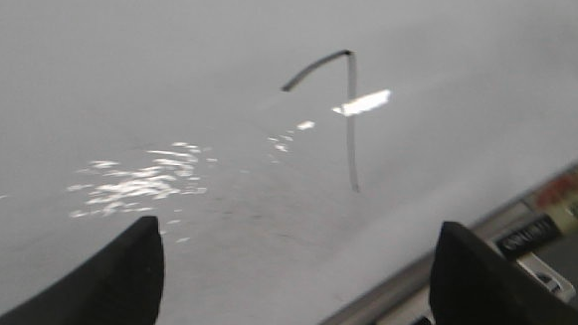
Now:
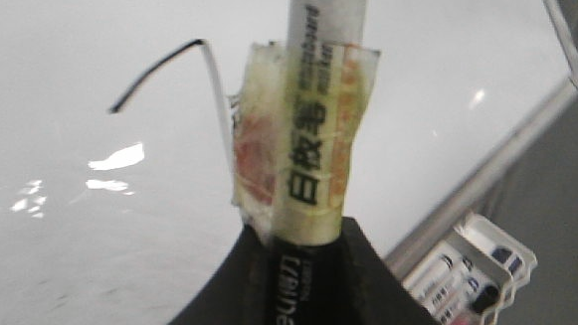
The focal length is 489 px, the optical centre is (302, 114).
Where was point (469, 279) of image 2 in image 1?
hidden
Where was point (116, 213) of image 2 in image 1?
[270, 161]
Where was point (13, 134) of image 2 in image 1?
[220, 90]
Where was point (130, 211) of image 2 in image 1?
[279, 163]
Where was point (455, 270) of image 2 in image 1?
hidden
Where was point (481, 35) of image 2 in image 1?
[559, 91]
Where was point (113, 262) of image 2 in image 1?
[263, 196]
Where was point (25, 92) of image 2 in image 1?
[231, 63]
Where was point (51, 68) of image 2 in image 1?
[249, 49]
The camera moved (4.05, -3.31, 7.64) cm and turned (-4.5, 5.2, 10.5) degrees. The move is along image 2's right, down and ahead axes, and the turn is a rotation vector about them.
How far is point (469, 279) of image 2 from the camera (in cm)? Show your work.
In image 1: hidden, so can't triangulate
Estimated depth ≈ 49.0 cm
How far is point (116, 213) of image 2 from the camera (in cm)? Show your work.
In image 1: (270, 161)
Lens distortion: small
With the camera's turn undone = (270, 161) rotated by (4.5, -5.2, -10.5) degrees = (231, 132)
Disparity in x = 231 - 116 = 115 px
Pixels from centre = 231 - 302 = -71 px
Depth = (focal length * move right - pixels from centre * move ahead) / disparity = (489 * 4.05 - (-71) * 7.64) / 115 = (1980.45 - (-542.44)) / 115 = 2522.89 / 115 = 21.9 cm
